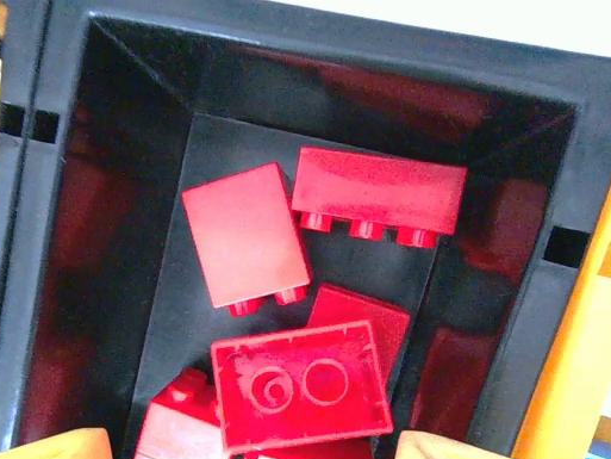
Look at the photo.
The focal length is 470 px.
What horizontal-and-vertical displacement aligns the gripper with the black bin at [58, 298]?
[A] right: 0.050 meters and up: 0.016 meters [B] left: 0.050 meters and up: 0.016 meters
B
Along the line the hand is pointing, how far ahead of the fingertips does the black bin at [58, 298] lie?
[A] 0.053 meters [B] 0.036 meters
B
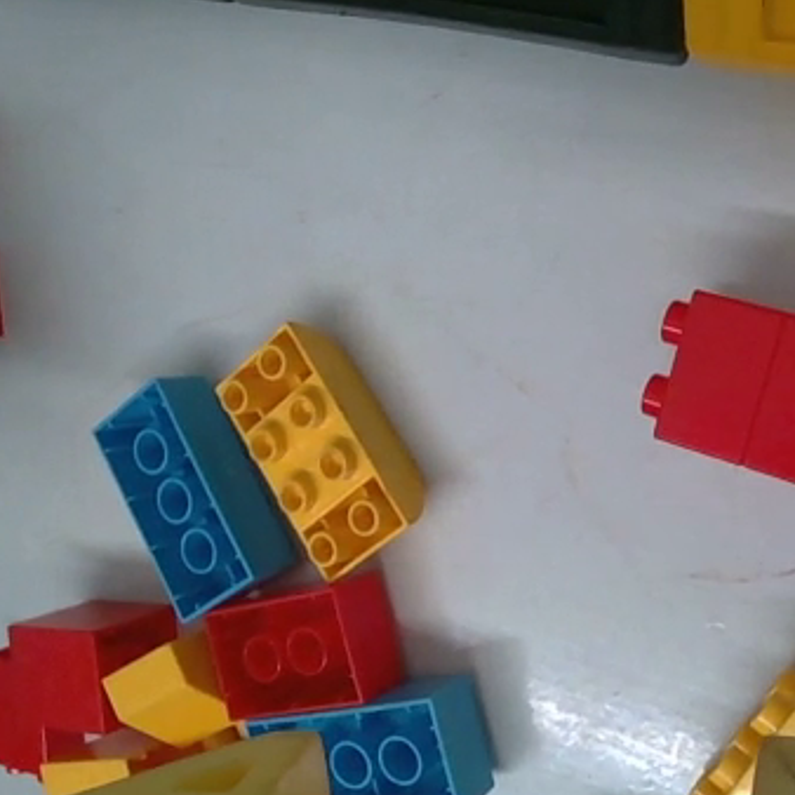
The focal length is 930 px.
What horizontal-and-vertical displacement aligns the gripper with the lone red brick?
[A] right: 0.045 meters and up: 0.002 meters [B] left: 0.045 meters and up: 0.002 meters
A
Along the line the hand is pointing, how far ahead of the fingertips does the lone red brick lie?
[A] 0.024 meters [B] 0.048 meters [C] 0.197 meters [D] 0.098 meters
D
